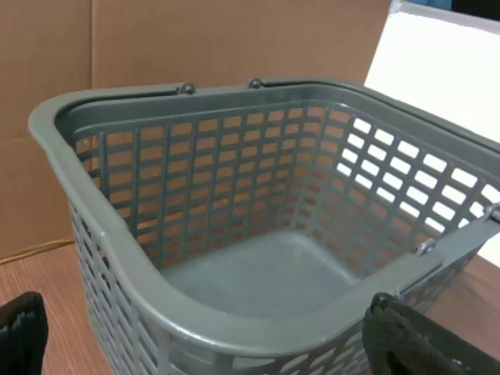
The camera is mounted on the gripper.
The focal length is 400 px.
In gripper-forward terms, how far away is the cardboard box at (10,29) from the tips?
354mm.
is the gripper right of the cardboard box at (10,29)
Yep.
